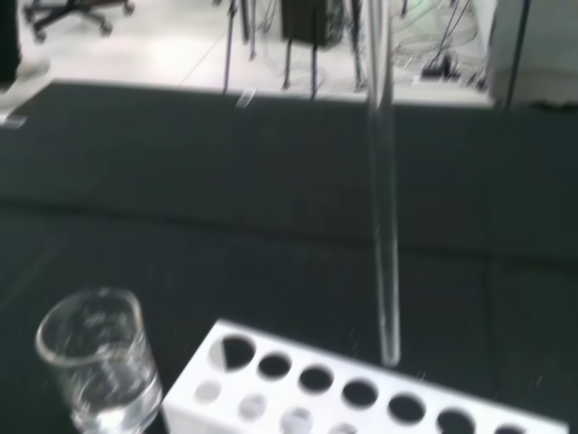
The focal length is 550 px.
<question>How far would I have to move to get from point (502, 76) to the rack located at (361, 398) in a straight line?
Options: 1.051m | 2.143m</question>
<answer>2.143m</answer>
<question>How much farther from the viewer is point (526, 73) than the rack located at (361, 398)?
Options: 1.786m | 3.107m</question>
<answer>1.786m</answer>
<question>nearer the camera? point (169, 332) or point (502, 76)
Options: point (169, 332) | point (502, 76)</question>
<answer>point (169, 332)</answer>
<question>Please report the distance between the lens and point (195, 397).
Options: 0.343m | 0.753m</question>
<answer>0.343m</answer>
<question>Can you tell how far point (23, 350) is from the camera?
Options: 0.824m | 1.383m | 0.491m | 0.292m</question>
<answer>0.491m</answer>
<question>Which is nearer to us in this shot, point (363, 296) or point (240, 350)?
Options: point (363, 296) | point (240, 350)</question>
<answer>point (240, 350)</answer>
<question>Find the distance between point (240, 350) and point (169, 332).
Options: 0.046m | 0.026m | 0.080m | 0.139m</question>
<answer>0.139m</answer>
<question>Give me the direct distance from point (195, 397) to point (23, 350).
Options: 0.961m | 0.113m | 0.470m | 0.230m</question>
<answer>0.230m</answer>
